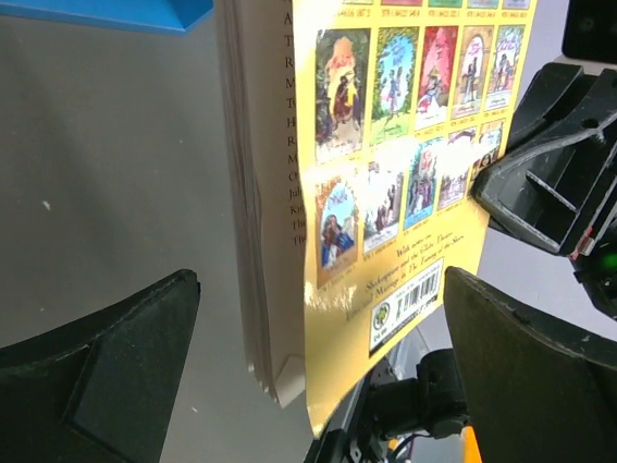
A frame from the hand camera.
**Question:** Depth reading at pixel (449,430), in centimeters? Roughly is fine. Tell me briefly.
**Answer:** Estimated at 47 centimeters.

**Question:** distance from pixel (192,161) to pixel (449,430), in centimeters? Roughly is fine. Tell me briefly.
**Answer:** 40 centimeters or so.

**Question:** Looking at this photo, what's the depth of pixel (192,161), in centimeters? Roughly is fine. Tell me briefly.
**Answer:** The depth is 43 centimeters.

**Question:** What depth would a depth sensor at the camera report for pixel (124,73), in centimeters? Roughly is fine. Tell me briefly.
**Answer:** The depth is 39 centimeters.

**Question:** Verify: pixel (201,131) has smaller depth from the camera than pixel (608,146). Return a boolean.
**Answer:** False

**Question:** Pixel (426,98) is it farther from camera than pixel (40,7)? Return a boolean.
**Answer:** False

